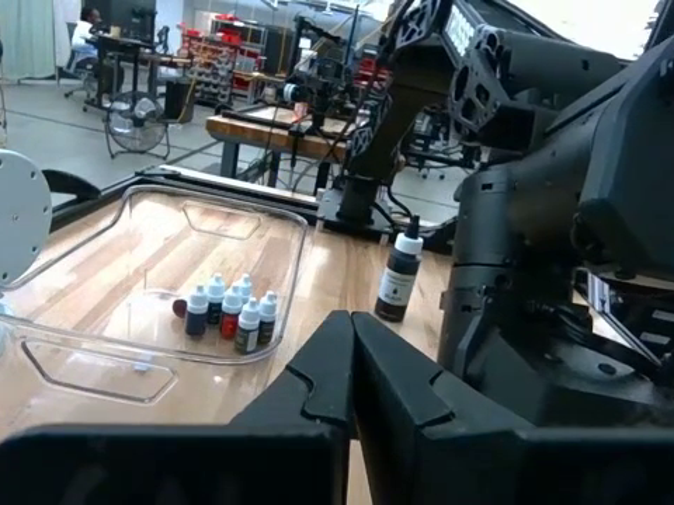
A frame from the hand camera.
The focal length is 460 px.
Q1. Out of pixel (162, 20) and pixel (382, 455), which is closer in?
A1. pixel (382, 455)

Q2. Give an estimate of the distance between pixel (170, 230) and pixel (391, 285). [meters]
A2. 0.320

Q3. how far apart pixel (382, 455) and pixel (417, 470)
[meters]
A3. 0.016

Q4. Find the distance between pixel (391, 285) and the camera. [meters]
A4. 0.501

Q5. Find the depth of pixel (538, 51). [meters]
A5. 0.224

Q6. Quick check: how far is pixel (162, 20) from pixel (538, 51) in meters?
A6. 4.140

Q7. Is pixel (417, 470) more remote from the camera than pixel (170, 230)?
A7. nope

